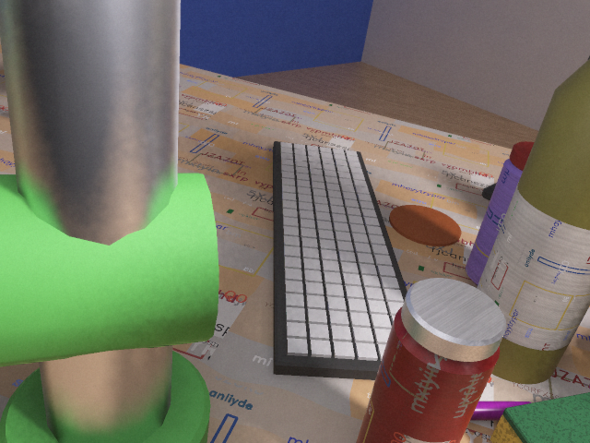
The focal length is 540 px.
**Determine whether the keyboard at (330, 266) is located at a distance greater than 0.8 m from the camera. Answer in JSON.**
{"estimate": false}

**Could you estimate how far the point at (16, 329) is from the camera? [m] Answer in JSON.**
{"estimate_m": 0.237}

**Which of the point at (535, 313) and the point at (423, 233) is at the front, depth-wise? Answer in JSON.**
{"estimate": "point at (535, 313)"}

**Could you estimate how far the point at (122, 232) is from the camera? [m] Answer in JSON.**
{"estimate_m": 0.246}

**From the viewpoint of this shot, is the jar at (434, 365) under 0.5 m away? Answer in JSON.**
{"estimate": true}

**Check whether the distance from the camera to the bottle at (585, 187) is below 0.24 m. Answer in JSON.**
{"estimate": false}

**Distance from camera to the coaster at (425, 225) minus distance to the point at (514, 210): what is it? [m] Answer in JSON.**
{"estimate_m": 0.242}

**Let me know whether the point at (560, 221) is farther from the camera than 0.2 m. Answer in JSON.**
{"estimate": true}

